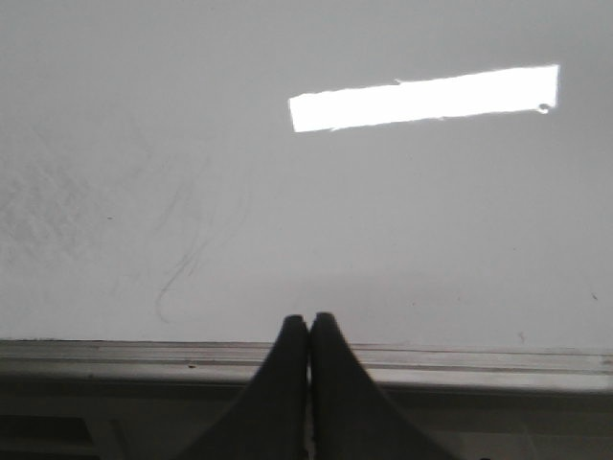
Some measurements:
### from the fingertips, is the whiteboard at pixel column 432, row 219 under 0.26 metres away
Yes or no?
Yes

